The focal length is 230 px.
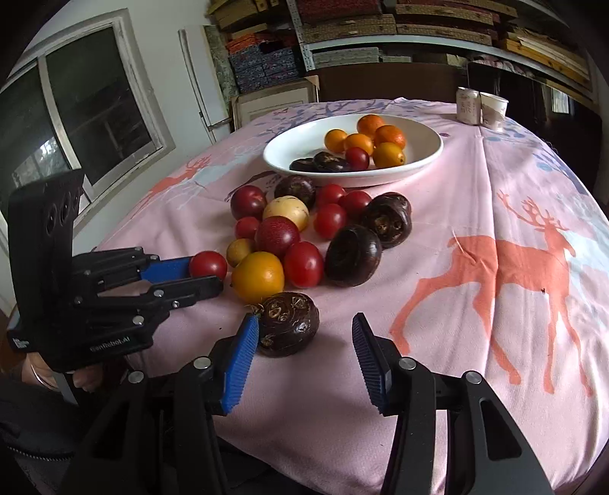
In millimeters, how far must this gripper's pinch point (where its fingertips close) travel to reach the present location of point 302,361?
22

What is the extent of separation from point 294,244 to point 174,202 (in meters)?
0.288

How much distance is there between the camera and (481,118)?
37.0 centimetres

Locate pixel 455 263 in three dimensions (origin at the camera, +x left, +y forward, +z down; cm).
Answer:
(-11.5, 15.5, 0.3)

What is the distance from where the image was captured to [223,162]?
42.6 cm

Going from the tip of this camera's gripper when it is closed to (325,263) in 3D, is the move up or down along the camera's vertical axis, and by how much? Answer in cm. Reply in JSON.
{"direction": "up", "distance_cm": 3.4}

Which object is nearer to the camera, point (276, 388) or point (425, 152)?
point (276, 388)

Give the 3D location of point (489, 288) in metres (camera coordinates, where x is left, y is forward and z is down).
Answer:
(-0.132, 0.130, 0.021)

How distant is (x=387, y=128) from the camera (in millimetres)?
265

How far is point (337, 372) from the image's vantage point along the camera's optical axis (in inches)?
4.57

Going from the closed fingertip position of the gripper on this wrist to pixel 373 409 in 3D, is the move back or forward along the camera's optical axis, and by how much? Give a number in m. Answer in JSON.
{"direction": "back", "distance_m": 0.034}

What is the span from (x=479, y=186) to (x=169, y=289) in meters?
0.324

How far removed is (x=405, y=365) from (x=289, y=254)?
0.109 metres

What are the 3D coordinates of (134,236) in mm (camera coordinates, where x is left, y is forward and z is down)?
(272, 296, -37)

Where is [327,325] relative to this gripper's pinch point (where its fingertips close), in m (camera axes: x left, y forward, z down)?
(-0.012, 0.014, 0.005)

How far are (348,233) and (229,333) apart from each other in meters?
0.106

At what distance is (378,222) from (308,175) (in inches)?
3.78

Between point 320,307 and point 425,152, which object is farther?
point 425,152

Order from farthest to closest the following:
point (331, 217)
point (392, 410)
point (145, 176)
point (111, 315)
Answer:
point (145, 176) > point (331, 217) > point (111, 315) > point (392, 410)

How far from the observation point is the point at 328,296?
0.161 meters

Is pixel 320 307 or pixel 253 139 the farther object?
pixel 253 139

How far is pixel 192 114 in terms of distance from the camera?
1186 mm

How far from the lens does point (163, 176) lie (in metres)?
1.149

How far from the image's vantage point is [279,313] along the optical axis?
12.9 centimetres

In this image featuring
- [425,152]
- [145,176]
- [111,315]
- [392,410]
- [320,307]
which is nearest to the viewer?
[392,410]

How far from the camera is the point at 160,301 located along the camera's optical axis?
12.0cm

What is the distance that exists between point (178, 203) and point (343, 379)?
36.0 centimetres
